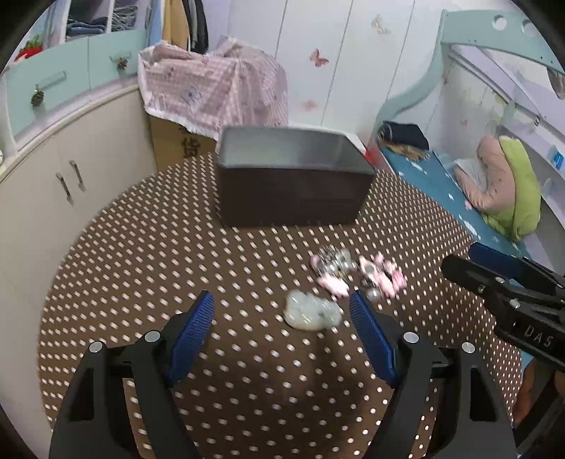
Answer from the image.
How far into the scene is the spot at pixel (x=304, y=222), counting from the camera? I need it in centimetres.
About 21.9 cm.
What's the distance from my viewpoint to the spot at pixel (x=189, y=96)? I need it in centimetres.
About 66.7 cm.
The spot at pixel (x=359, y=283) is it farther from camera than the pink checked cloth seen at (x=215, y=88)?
No.
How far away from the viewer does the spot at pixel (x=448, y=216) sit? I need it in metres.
About 0.288 m.
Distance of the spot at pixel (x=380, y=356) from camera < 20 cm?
Yes.
